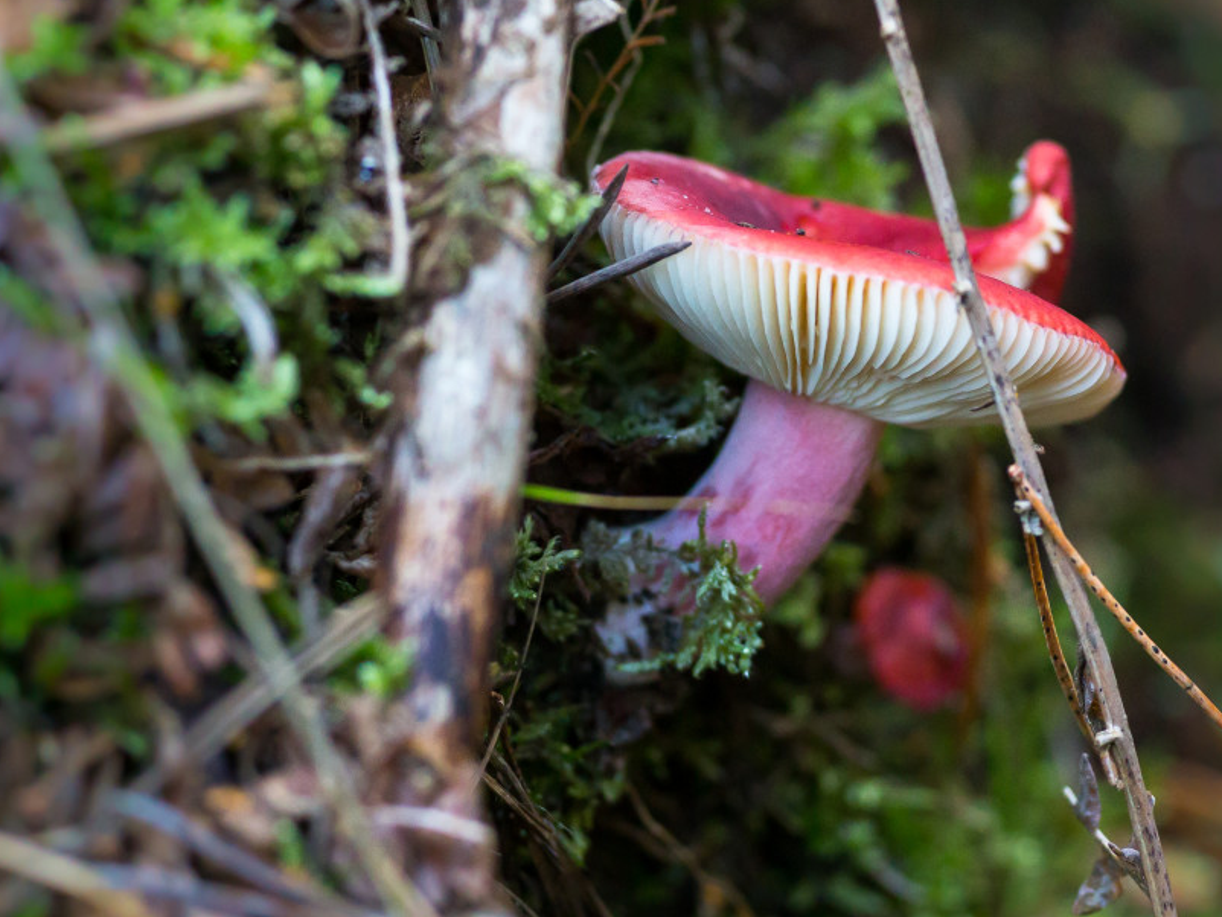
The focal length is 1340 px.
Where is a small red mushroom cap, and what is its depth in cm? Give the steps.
Pixel: (913, 637)
Opposite edges: (882, 570), (942, 706)
Span in the image = √((942 - 882)² + (706 - 570)²) = 149 px
Real span ≈ 2.0 cm
Distance from the camera = focal length × real span / span in the image = 1340 × 2.0 / 149 = 18.0 cm
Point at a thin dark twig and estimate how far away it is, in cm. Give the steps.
Pixel: (1062, 657)
Opposite edges: (1023, 533), (1110, 785)
Span in the image = √((1110 - 1023)² + (785 - 533)²) = 267 px
Real span ≈ 2.6 cm
Distance from the camera = focal length × real span / span in the image = 1340 × 2.6 / 267 = 13.0 cm
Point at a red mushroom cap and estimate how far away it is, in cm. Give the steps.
Pixel: (840, 302)
Opposite edges: (595, 178), (1106, 404)
Span in the image = √((1106 - 595)² + (404 - 178)²) = 559 px
Real span ≈ 5.4 cm
Distance from the camera = focal length × real span / span in the image = 1340 × 5.4 / 559 = 12.9 cm
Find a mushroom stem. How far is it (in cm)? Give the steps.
Pixel: (777, 485)
Opposite edges: (662, 605), (849, 410)
Span in the image = √((849 - 662)² + (605 - 410)²) = 270 px
Real span ≈ 3.0 cm
Distance from the camera = focal length × real span / span in the image = 1340 × 3.0 / 270 = 14.9 cm
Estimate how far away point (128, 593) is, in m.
0.094
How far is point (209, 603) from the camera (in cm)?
9.7
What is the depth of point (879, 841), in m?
0.188
